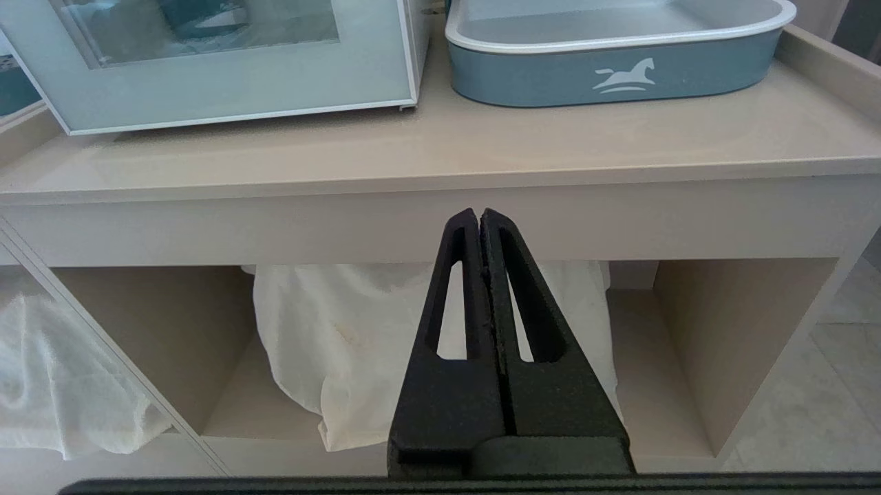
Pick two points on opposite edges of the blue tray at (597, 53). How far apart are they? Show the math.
True size ≈ 31.4 cm
Opposite edges: (449, 53), (774, 53)
Size in pixels = 774 − 449 = 325 px
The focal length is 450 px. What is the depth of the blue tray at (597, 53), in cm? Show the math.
Depth = focal length × true size / size in pixels = 450 × 31.4 / 325 = 43.5 cm
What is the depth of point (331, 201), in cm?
39.2
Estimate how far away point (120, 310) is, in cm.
59.8
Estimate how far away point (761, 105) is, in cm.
40.7
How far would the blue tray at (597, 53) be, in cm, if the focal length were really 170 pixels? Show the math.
Depth = focal length × true size / size in pixels = 170 × 31.4 / 325 = 16.4 cm
